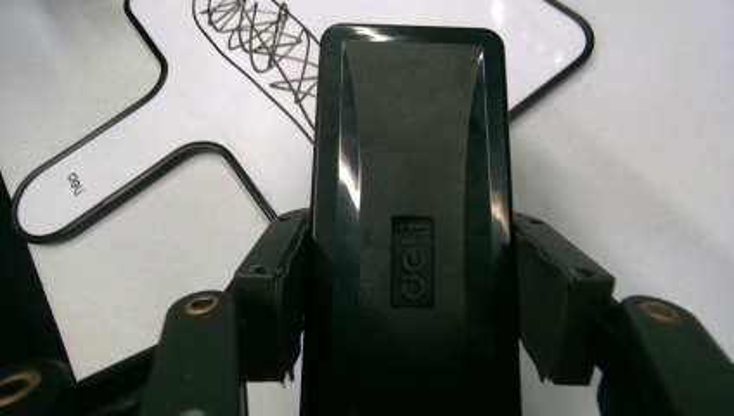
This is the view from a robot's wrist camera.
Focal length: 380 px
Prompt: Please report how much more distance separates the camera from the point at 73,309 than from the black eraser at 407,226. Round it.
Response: About 0.07 metres.

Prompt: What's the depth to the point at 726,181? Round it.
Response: About 0.14 metres.

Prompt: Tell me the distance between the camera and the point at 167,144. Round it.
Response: About 0.17 metres.

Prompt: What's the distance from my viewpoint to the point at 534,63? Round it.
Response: About 0.16 metres.

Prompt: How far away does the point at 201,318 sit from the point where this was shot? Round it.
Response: About 0.06 metres.

